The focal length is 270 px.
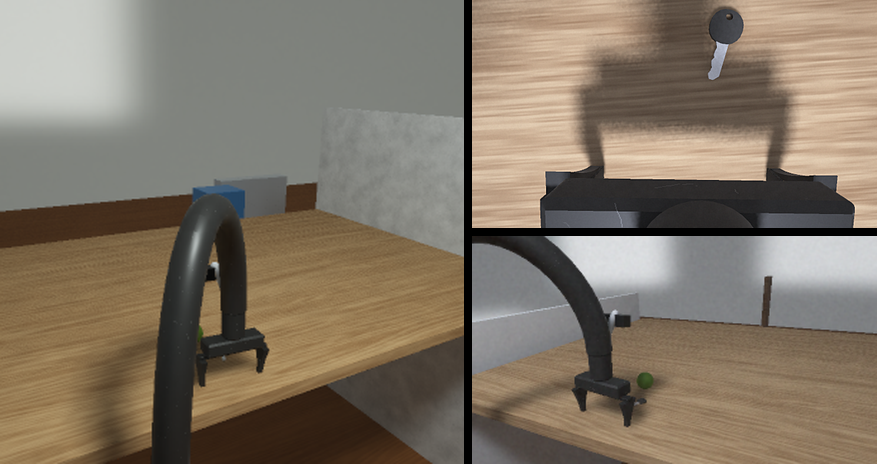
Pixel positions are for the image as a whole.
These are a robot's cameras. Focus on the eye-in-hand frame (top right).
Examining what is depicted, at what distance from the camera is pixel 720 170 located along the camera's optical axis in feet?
0.561

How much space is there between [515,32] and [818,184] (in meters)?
0.178

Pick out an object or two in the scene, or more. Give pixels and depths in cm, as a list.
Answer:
- key [723,37]: 15.6 cm

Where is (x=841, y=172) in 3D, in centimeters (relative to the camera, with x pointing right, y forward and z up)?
(10.8, 17.1, -3.7)

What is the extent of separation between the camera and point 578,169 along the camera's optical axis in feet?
0.560

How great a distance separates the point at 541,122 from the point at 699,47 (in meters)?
0.109

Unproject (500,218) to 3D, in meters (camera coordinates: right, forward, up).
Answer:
(-0.115, 0.175, -0.069)

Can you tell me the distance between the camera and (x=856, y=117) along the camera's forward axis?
0.166 metres

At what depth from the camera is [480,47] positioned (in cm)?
16.0

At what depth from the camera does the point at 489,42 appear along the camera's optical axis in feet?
0.523

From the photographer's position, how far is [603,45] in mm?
160

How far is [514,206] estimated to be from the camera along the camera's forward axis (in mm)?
174

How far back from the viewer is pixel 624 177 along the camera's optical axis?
6.75 inches
